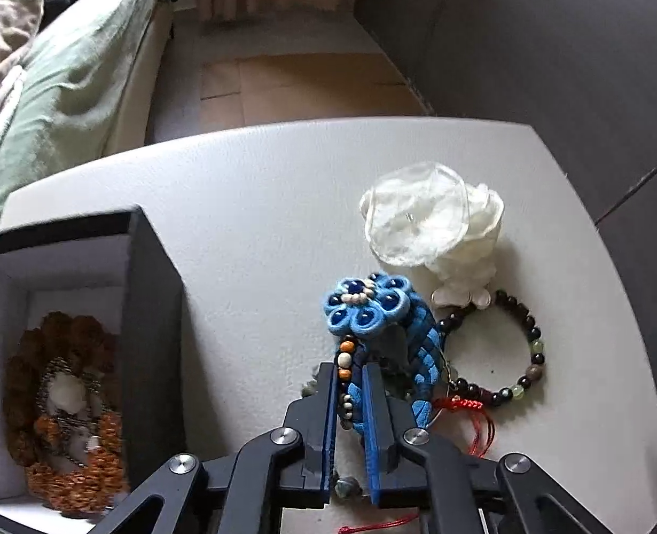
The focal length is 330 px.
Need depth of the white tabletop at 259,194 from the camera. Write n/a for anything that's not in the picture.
about 17.2 cm

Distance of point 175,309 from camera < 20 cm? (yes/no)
yes

